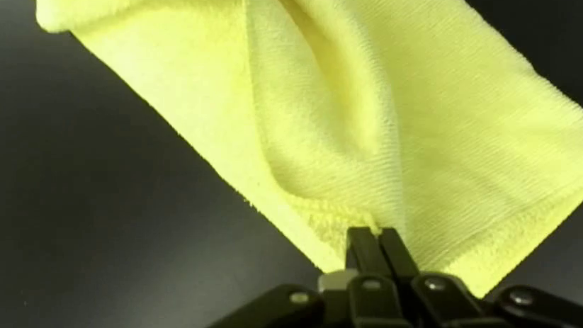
<question>The point at (42, 61) is how far from the camera?
[A] 0.78 m
[B] 0.36 m</question>
<answer>[B]</answer>
<question>Is the point at (78, 76) nearer to the camera than the point at (347, 317), or the other way round?
[A] the point at (78, 76)
[B] the point at (347, 317)</question>
<answer>[B]</answer>
<question>So how much further back is the point at (564, 261) than the point at (353, 278), then?
[A] 0.13 m
[B] 0.06 m</question>
<answer>[A]</answer>
<question>In the actual world, the point at (78, 76) is how far from the point at (564, 261)?
[A] 0.31 m
[B] 0.15 m
[C] 0.65 m
[D] 1.35 m</question>
<answer>[A]</answer>
<question>Where along the depth axis is the point at (549, 288), counting from the camera?
[A] 0.16 m
[B] 0.27 m</question>
<answer>[B]</answer>
<question>Compute the norm of the vector from the point at (347, 317) to the point at (42, 61).
[A] 0.32 m
[B] 0.56 m</question>
<answer>[A]</answer>
